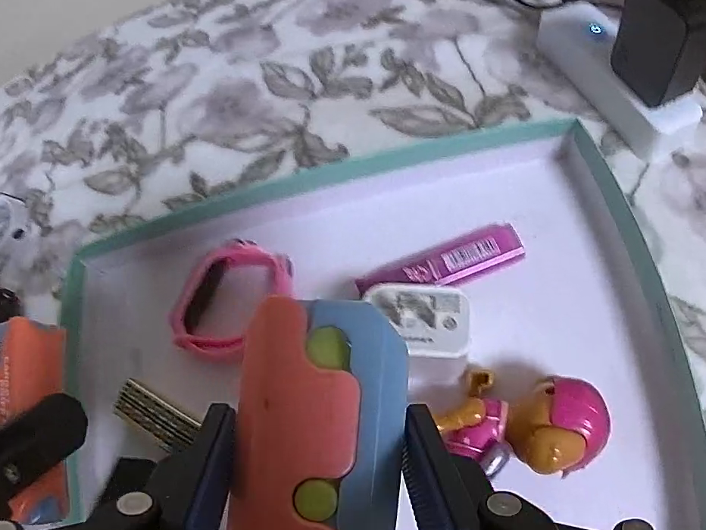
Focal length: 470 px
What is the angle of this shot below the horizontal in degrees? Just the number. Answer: 63
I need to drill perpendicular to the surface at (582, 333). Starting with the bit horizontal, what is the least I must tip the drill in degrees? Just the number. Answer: 90
